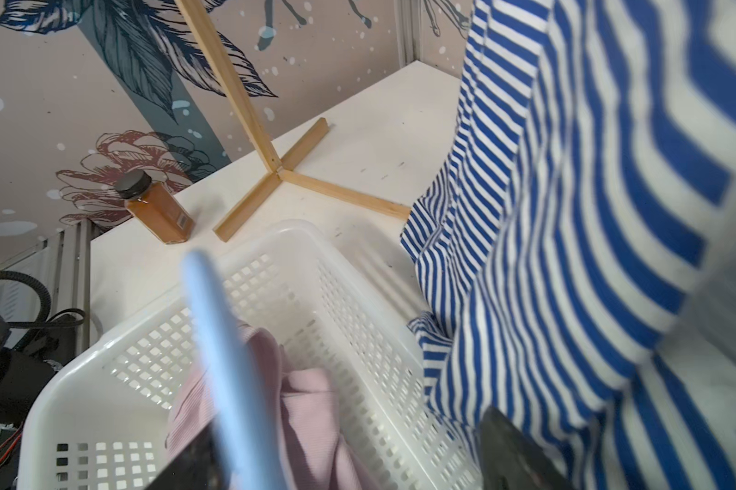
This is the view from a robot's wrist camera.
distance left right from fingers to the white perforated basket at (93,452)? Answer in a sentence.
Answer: The side offset from the fingertips to the white perforated basket works out to 7.8 in to the left.
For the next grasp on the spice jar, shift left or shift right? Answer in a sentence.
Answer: Aligning the TCP with the spice jar requires a shift to the left.
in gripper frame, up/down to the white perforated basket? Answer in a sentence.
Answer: In gripper coordinates, the vertical delta from the gripper's pointing axis to the white perforated basket is 5.7 in down.
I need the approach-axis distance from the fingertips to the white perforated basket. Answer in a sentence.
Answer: To be level with the white perforated basket, the gripper must still advance 3.1 in.
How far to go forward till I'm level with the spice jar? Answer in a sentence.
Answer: The axial distance from the jaws to the spice jar is 13.3 in.
